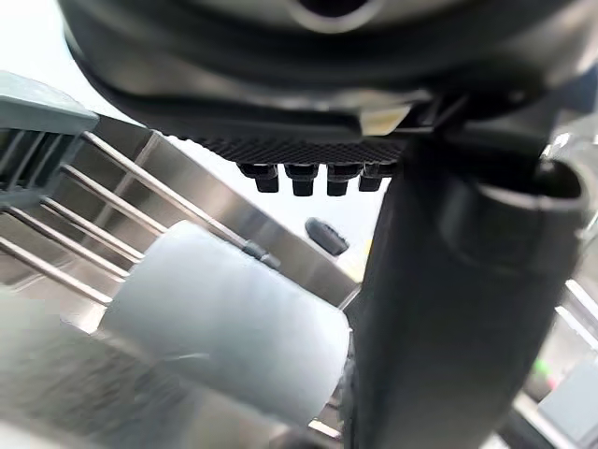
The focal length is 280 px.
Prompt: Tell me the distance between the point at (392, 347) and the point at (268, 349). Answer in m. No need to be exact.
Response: Looks like 0.10 m.

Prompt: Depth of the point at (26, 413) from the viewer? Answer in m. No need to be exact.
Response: Somewhere near 0.09 m.

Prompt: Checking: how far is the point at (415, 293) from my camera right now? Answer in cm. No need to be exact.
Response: Close to 6 cm.

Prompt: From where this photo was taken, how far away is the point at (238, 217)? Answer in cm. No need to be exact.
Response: Its depth is about 40 cm.

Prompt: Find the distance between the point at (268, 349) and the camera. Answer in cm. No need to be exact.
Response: That's 15 cm.

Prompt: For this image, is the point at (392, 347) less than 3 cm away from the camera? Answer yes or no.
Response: No.

